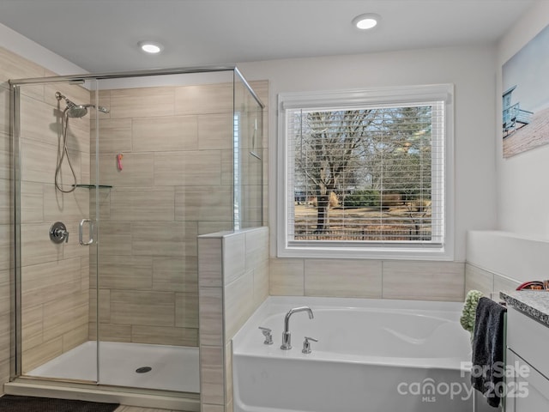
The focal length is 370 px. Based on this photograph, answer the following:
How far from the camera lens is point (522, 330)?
3.76 ft

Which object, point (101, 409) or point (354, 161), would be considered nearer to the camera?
point (101, 409)

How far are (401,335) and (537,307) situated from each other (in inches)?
68.8

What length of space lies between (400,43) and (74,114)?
239cm

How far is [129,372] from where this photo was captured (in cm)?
247

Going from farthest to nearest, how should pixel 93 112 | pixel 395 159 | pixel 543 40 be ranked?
pixel 395 159, pixel 93 112, pixel 543 40

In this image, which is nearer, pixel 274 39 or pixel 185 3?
pixel 185 3

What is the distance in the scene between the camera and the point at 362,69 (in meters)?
2.93

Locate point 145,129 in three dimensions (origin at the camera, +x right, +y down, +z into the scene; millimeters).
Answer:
(-870, -518, 2480)

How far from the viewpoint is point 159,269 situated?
100 inches

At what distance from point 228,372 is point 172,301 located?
2.41 feet

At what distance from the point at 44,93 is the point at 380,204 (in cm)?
257

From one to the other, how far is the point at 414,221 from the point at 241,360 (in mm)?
1720

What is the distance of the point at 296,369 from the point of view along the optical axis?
6.61 ft

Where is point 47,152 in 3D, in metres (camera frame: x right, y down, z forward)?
(-1.56, -0.37, 2.53)

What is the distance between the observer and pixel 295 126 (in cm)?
308

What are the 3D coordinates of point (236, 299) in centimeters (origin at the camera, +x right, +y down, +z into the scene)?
(-22, 55, 217)

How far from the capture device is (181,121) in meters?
2.49

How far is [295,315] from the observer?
2.77 metres

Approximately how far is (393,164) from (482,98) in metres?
0.80

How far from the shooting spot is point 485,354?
1469mm

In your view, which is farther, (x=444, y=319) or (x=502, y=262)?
(x=444, y=319)

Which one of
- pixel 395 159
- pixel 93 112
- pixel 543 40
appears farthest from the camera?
pixel 395 159
